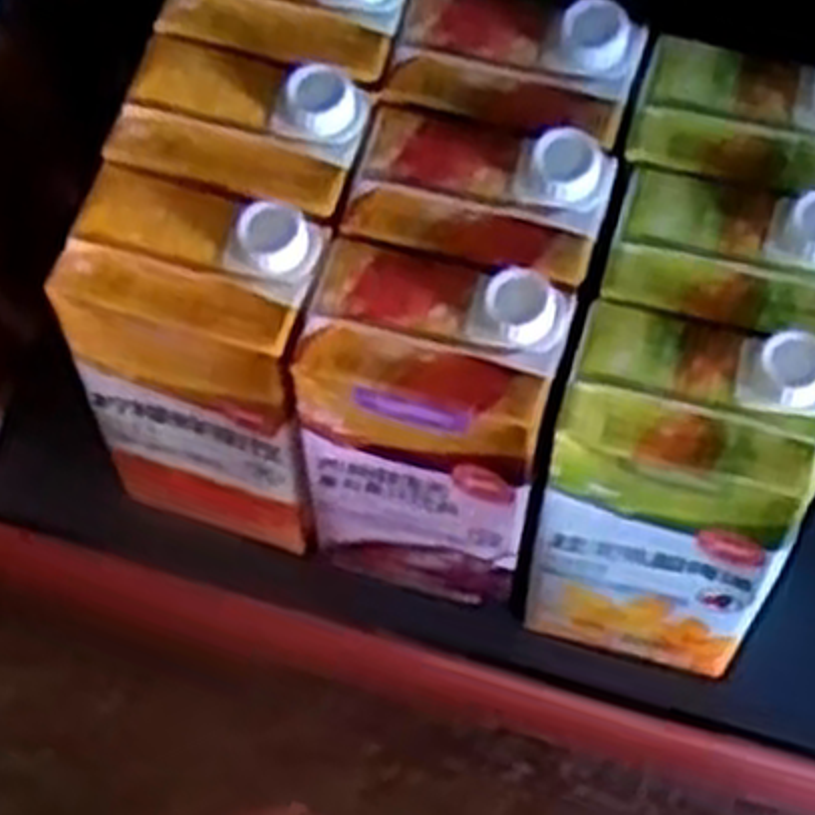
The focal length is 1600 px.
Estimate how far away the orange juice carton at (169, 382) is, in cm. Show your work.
Opposite edges: (189, 186), (189, 520)
Real size ≈ 13.8 cm
Size in the image = 520 - 186 = 334 px
Depth = focal length · real size / size in the image = 1600 · 13.8 / 334 = 66.1 cm
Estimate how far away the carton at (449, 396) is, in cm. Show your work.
Opposite edges: (459, 261), (386, 581)
Real size ≈ 13.4 cm
Size in the image = √((459 - 386)² + (581 - 261)²) = 328 px
Depth = focal length · real size / size in the image = 1600 · 13.4 / 328 = 65.4 cm
